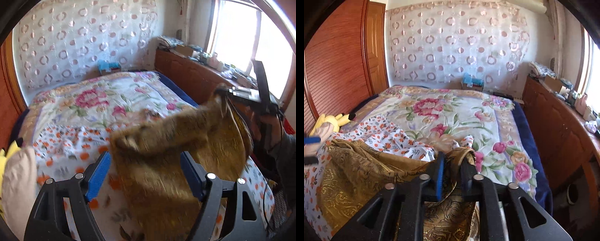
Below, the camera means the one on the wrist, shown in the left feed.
> So is the bed near <103, 103> further from the camera than 1 m, would you say? Answer yes or no.
no
> Which is closer: the point at <157, 42>, the point at <63, 121>?
The closer one is the point at <63, 121>.
> Tell me the depth offset from the point at <70, 176> to the point at <61, 74>.
1.083 m more distance.
> Less than 0.55 m from the camera: is that where the point at <194, 62> is? Answer yes or no.
no
> In the actual world, the bed near <103, 103> is how far from the point at <63, 121>?
Approximately 0.310 m.
> From the camera, how far is the point at <236, 95>?
Looks like 0.191 m.
